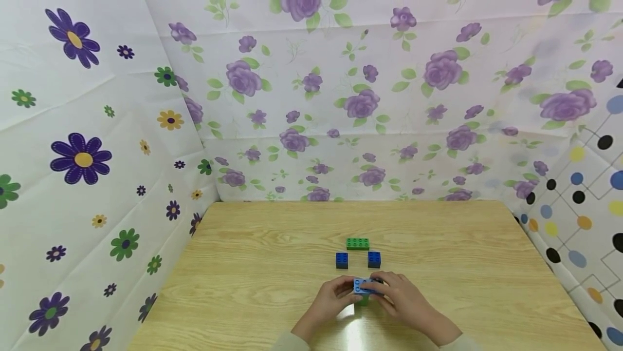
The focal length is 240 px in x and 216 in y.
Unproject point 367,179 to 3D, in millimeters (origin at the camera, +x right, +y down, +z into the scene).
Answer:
(176, 10, 777)

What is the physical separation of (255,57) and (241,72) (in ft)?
0.166

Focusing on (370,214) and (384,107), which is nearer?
(384,107)

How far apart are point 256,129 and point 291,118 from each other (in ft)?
0.346

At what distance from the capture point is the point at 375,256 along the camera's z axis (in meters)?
0.626

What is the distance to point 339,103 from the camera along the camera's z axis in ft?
1.983

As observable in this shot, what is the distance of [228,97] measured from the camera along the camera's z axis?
1.959ft

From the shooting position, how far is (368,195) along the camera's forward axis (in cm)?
81.6

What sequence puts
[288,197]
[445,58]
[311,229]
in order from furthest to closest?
[288,197] → [311,229] → [445,58]

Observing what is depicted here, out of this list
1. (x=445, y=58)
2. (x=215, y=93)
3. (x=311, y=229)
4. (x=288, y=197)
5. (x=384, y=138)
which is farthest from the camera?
(x=288, y=197)

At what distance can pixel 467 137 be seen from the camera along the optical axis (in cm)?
65.0

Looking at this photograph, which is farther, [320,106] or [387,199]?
[387,199]

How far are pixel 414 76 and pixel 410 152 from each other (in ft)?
0.757

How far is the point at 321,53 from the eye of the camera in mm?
524

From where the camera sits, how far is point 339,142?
68.5 cm

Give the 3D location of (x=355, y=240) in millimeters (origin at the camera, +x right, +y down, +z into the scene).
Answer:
(122, 207, 691)

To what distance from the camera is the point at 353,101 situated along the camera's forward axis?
60.4 cm

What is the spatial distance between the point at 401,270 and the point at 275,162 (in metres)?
0.490

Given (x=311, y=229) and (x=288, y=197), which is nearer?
(x=311, y=229)

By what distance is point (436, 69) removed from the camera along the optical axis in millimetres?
531

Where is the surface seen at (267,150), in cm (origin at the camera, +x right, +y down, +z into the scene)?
(-13.6, -8.5, 71.3)

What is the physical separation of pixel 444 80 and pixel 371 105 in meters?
0.169

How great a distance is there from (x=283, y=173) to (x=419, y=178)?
430 mm
